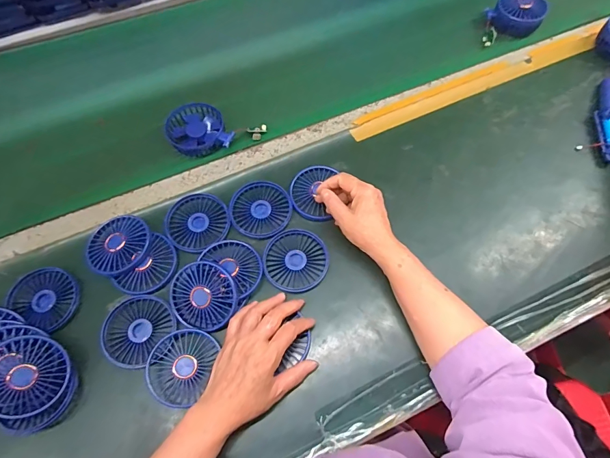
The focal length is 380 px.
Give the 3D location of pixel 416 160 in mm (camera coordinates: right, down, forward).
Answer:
(172, -105, 584)

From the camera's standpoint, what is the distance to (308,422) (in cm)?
44.2

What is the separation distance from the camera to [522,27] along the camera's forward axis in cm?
67.0

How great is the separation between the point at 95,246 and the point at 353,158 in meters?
0.388

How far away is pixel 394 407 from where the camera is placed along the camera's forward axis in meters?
0.449

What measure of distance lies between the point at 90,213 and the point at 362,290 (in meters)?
0.403

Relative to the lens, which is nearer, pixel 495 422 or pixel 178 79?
pixel 495 422

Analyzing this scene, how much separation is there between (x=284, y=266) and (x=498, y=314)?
287 mm

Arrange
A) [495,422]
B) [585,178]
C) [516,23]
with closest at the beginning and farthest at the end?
1. [495,422]
2. [585,178]
3. [516,23]

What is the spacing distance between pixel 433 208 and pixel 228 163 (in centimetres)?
31.6

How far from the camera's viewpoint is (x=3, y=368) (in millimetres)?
437

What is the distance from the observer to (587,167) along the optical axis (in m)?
0.563

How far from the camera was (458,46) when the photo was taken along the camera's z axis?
0.686 m

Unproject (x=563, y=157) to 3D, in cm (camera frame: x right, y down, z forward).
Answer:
(39.3, -10.8, 56.5)

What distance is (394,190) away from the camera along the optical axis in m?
0.570

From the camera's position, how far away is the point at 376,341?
482 millimetres

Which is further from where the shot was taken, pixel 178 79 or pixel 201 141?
pixel 178 79

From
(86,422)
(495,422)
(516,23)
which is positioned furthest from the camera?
(516,23)

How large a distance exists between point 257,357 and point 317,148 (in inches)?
12.77

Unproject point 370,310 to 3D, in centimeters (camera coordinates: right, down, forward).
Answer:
(8.6, 10.6, 49.3)

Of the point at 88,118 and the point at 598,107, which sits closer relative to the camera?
the point at 598,107

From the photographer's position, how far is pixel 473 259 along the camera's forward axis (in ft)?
1.703

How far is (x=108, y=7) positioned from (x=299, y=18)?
0.369 metres
